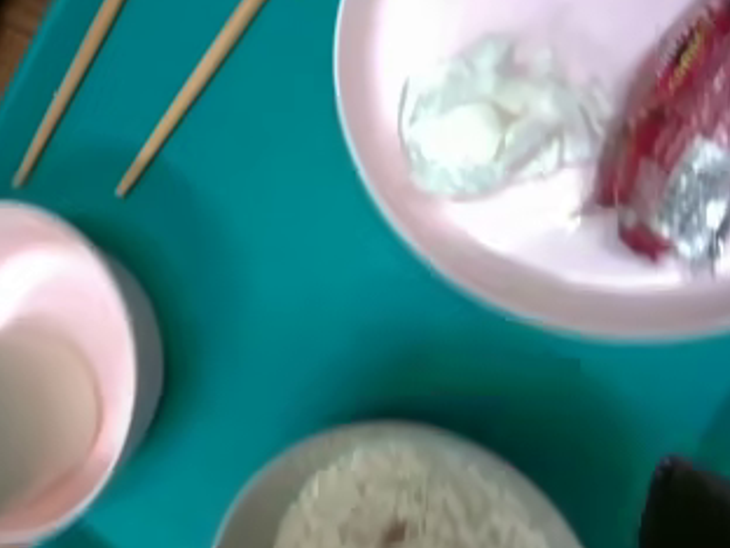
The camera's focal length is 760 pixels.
Is the red foil wrapper at (726, 55) out past 47 cm from the camera? Answer yes or no. Answer: No.
How far is the crumpled white tissue at (483, 125) from me, looking through this camera? Round it. Answer: It's 24 cm away.
Find the distance between the spot at (394, 167) and the camera. Round it. Answer: Its depth is about 27 cm.
What is the depth value of the spot at (689, 209)? Round it. Answer: Somewhere near 25 cm.
So how far is the spot at (265, 10) from the crumpled white tissue at (483, 125)? Round it. Answer: My estimate is 11 cm.
how far away is the spot at (539, 354) from the camera in this shot
Round it. Answer: I'd estimate 27 cm.
need distance the red foil wrapper at (726, 55) to the spot at (539, 354)
Round it. Answer: About 11 cm, straight-line.
Which is closer to the camera if you compare the spot at (120, 162) and the spot at (714, 338)? Answer: The spot at (714, 338) is nearer.
